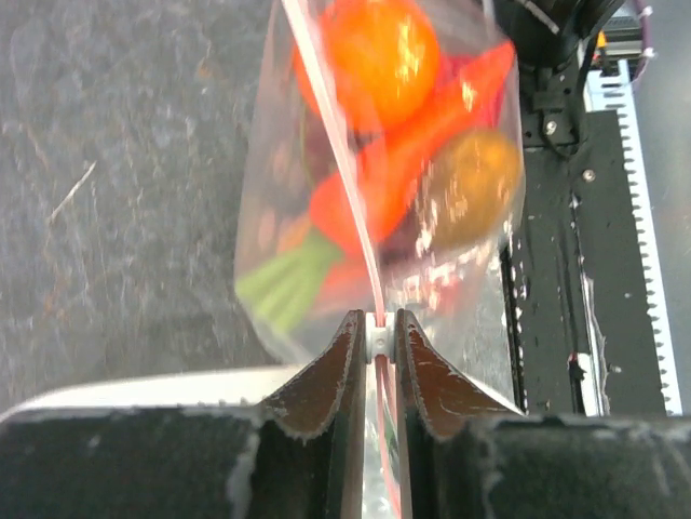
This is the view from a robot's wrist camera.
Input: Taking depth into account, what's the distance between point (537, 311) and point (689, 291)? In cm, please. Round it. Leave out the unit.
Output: 13
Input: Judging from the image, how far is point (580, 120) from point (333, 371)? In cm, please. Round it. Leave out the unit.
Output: 40
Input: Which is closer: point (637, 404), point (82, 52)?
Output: point (637, 404)
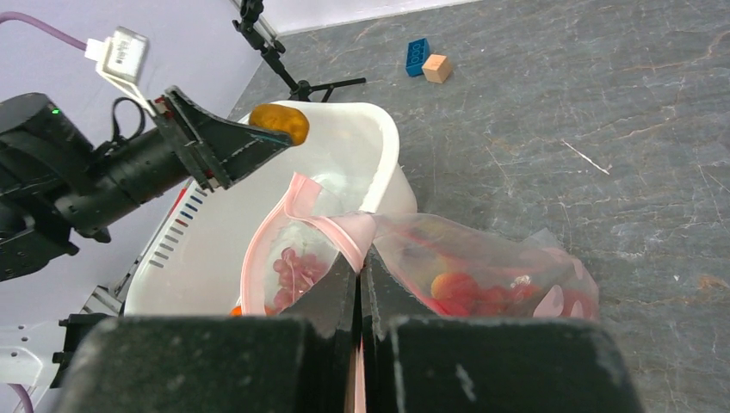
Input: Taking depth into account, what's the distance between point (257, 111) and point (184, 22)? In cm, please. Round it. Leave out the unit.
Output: 61
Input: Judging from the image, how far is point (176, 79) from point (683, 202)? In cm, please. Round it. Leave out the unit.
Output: 91
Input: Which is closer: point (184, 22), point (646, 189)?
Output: point (646, 189)
